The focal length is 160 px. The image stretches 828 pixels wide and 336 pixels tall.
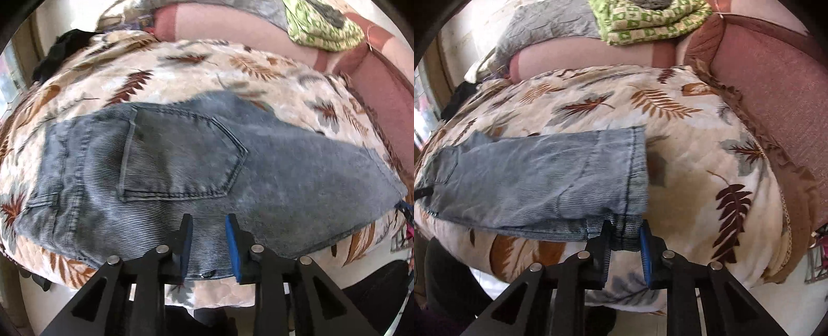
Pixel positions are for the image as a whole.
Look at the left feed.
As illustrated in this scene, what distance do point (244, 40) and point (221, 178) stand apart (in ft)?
2.020

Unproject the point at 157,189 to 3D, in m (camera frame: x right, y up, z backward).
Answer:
(-0.044, -0.019, -0.139)

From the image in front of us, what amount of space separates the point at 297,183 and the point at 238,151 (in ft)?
0.279

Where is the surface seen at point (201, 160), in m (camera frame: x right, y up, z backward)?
(-0.006, 0.007, -0.168)

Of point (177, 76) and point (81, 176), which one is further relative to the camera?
point (177, 76)

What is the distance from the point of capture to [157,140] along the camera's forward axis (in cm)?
15.8

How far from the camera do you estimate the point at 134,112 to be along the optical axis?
16.0 cm

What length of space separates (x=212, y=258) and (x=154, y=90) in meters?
0.277

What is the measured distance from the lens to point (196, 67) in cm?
32.2

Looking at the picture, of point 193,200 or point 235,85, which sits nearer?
point 193,200

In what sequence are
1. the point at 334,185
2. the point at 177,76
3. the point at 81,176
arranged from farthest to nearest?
1. the point at 177,76
2. the point at 334,185
3. the point at 81,176

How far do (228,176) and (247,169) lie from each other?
0.080ft

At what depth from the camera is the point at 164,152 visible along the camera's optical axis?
0.156 metres

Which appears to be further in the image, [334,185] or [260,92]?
[260,92]

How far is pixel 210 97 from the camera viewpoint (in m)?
0.230

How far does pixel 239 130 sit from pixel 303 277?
0.180 m

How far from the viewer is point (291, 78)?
37.5 cm

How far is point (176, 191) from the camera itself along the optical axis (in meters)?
0.146

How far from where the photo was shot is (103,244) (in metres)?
0.100

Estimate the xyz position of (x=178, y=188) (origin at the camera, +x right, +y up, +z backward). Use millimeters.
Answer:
(-27, -18, -148)

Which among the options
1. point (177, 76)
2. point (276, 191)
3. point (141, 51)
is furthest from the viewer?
point (141, 51)

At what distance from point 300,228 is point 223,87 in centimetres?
27.4

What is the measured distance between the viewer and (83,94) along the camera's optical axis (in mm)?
239
